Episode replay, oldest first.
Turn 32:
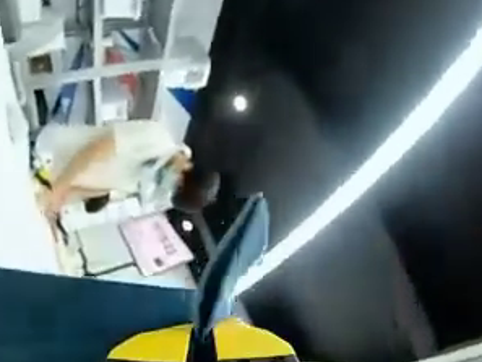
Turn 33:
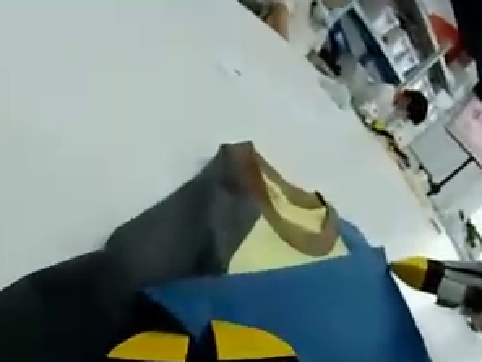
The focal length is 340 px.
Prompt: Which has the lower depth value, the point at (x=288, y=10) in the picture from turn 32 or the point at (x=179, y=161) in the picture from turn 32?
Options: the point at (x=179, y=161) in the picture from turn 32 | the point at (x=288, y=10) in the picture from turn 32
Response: the point at (x=179, y=161) in the picture from turn 32

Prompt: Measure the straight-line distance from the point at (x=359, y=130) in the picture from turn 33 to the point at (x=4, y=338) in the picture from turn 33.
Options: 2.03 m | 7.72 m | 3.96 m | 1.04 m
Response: 1.04 m

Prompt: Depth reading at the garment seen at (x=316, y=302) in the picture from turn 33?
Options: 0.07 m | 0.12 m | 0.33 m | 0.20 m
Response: 0.20 m

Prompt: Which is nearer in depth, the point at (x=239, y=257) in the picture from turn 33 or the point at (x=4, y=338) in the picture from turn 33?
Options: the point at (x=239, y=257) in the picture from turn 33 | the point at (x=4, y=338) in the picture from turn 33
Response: the point at (x=4, y=338) in the picture from turn 33

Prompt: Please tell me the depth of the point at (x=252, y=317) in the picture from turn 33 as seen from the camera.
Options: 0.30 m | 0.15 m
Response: 0.15 m

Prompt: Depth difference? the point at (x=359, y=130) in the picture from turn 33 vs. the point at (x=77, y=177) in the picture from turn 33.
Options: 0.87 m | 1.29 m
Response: 0.87 m

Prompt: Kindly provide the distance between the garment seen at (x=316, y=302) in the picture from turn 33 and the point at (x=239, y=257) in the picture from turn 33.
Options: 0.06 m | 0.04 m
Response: 0.06 m

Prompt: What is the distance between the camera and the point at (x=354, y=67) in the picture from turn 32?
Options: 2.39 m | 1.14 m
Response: 2.39 m

